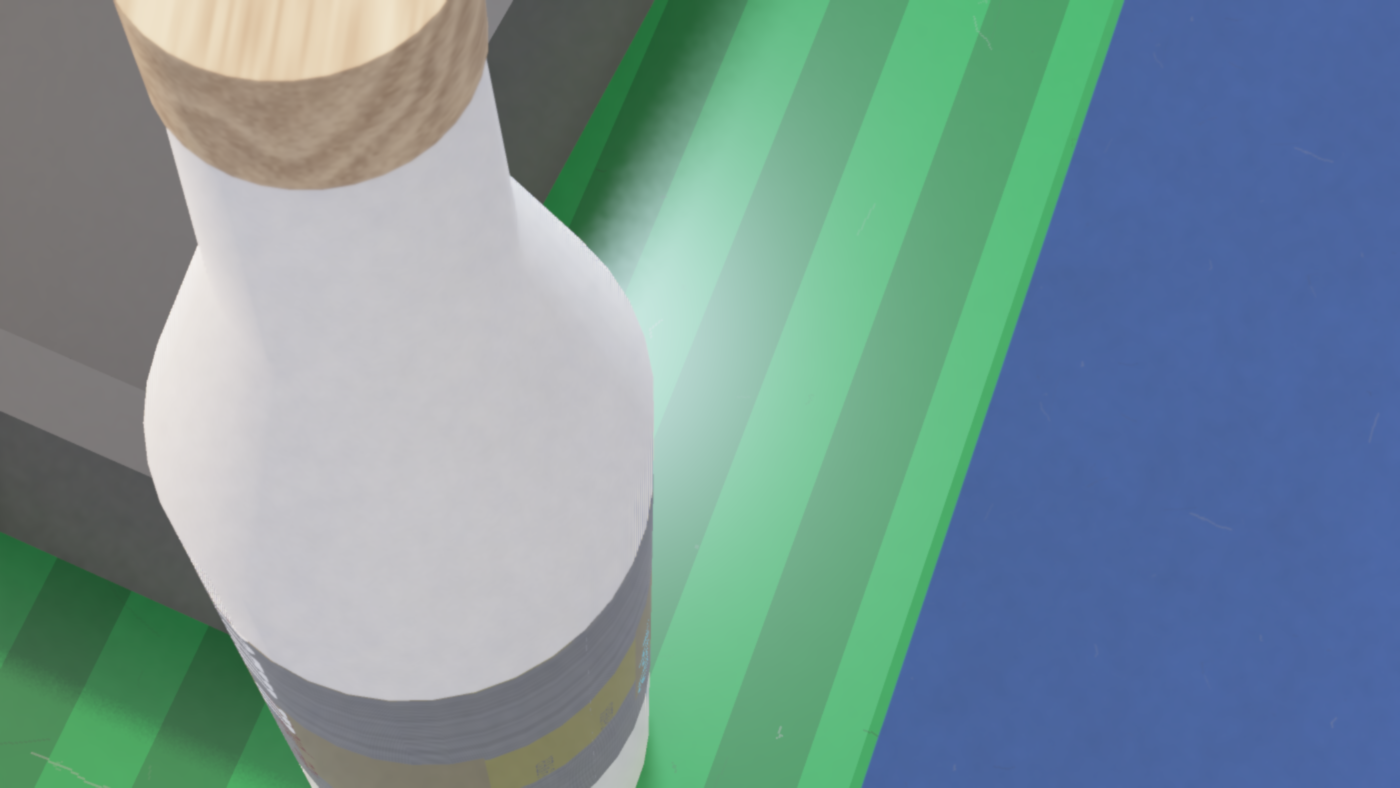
Can you tell how far point (1278, 558) is from the camera?
[A] 23.6 inches
[B] 50.5 inches
Answer: B
Work out how far point (189, 297) is from the camera's viewpoint.
[A] 9.2 inches
[B] 4.8 inches
Answer: A
Which is farther from the spot the photo was taken from, point (792, 180) or point (447, 603)?
[A] point (792, 180)
[B] point (447, 603)
Answer: A
How far is point (62, 751) from where the picture was taken?
[A] 4.8 inches
[B] 8.5 inches
[C] 15.1 inches
[D] 2.7 inches
Answer: C
